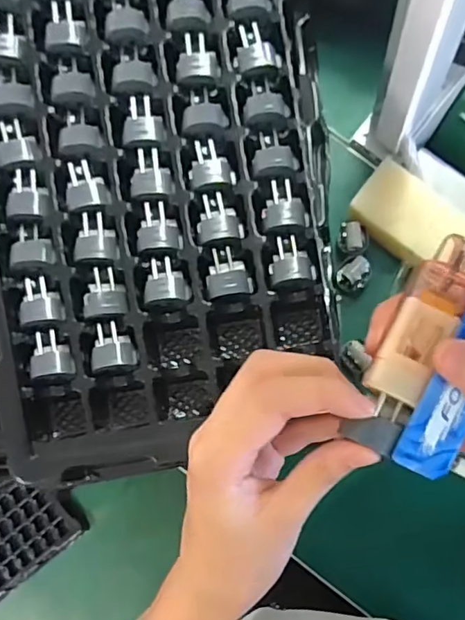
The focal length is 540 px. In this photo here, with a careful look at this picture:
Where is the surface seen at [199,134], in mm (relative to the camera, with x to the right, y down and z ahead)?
(-16, -96, 356)

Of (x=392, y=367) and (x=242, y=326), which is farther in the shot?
(x=242, y=326)

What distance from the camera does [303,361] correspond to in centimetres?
22.3

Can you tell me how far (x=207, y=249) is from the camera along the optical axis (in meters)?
0.333

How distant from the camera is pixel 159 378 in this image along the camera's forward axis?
1.057 ft

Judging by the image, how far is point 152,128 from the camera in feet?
1.192

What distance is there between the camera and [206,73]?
0.369 m

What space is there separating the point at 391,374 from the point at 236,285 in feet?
0.453

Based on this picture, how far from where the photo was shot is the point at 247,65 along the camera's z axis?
1.203 ft

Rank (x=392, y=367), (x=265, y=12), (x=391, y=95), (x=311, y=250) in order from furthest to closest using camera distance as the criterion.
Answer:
(x=391, y=95), (x=265, y=12), (x=311, y=250), (x=392, y=367)

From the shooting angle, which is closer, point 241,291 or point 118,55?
point 241,291

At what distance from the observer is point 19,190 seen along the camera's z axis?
0.358m

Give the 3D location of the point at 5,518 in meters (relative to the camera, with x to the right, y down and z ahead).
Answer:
(-0.485, 0.451, 1.134)

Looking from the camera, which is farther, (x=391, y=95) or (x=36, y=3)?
(x=391, y=95)

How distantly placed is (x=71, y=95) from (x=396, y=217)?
0.241 metres

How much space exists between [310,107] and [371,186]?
2.98 inches

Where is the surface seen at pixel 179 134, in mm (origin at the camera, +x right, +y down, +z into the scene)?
(-29, -97, 357)

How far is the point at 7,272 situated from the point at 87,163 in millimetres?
80

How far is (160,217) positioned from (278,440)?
0.529ft

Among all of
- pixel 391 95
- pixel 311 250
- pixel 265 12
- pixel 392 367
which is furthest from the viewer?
pixel 391 95

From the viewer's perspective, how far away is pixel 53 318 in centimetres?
33.9

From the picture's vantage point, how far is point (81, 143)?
361 mm

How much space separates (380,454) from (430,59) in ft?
0.951
